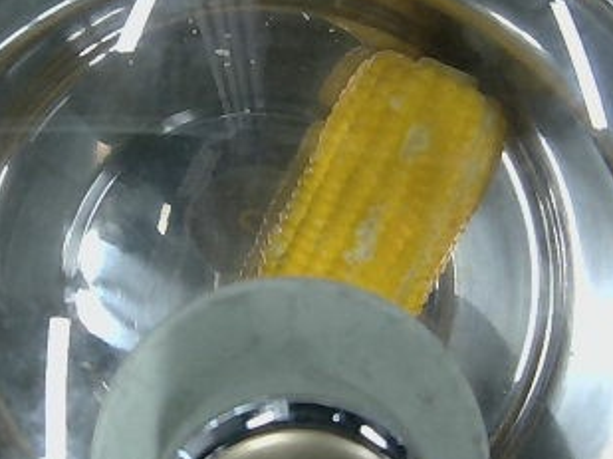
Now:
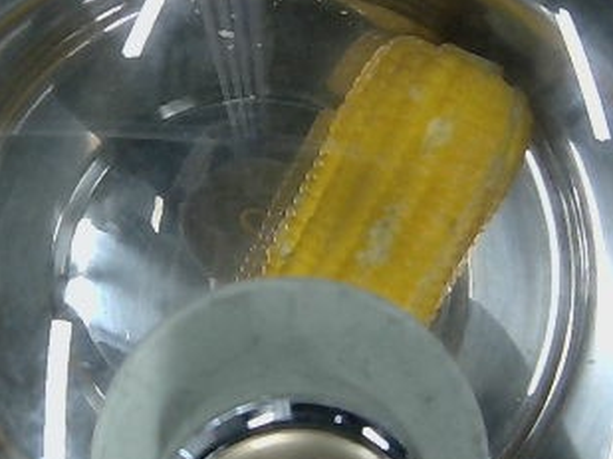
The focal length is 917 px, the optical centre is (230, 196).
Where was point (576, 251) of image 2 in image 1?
[553, 248]
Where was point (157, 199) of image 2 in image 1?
[163, 205]
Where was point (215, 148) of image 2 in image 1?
[215, 158]
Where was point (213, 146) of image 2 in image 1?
[213, 156]
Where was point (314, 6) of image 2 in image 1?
[303, 25]
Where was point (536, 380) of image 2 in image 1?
[520, 373]
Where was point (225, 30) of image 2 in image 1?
[222, 49]
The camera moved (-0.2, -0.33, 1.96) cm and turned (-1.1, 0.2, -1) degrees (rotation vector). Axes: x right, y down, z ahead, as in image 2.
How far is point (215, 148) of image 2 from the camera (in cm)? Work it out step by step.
In image 1: (215, 158)
Lens distortion: small
With the camera's turn undone = (215, 158) rotated by (1.1, -0.2, 1) degrees = (213, 140)
Parallax in y = 140 - 148 = -8 px, too small to triangulate
Depth by eye ≈ 29.8 cm
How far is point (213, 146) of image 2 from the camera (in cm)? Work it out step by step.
In image 1: (213, 156)
Lens distortion: small
With the camera's turn undone = (213, 156) rotated by (1.1, -0.2, 1) degrees = (211, 138)
Parallax in y = 138 - 146 = -8 px, too small to triangulate
Depth by eye ≈ 29.8 cm
